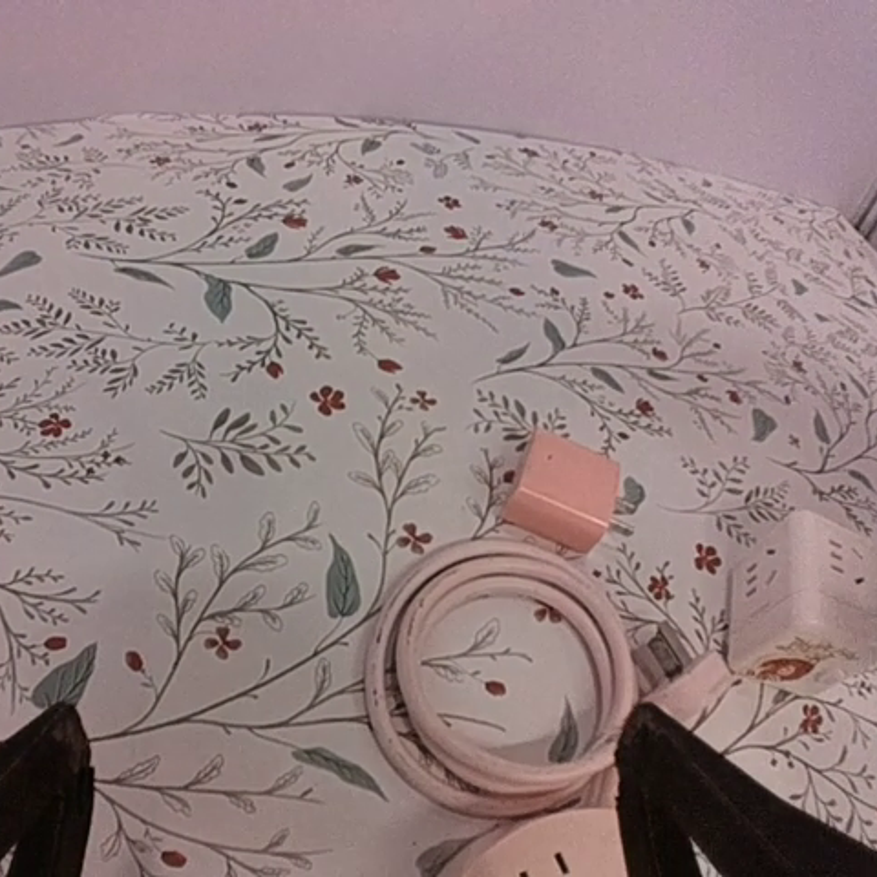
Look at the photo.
Camera's view: is leftward or rightward the way to push the white plug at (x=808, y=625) so it ends up touching the pink socket block at (x=561, y=501)? Leftward
If the white plug were slid straight toward the pink socket block at (x=561, y=501), would it move right or left across the image? Left
